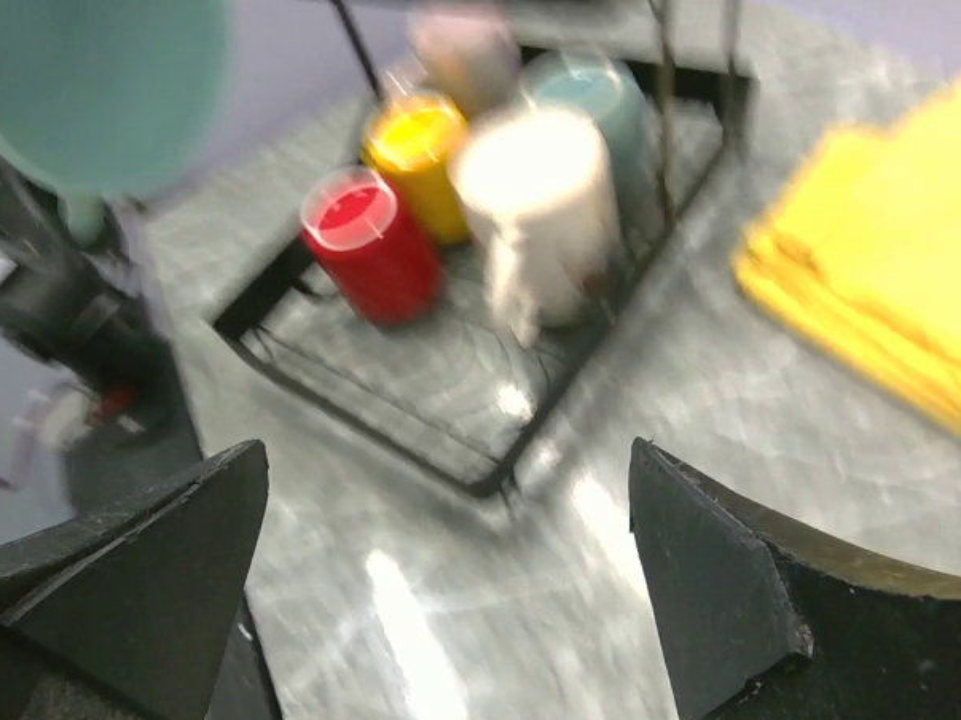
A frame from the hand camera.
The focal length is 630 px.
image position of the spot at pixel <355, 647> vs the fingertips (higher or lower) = lower
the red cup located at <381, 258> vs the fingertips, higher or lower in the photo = higher
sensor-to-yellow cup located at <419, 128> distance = 51.1 centimetres
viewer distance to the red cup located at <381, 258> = 47.2 centimetres
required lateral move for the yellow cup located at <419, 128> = left
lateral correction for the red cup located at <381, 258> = 6.1 centimetres to the left
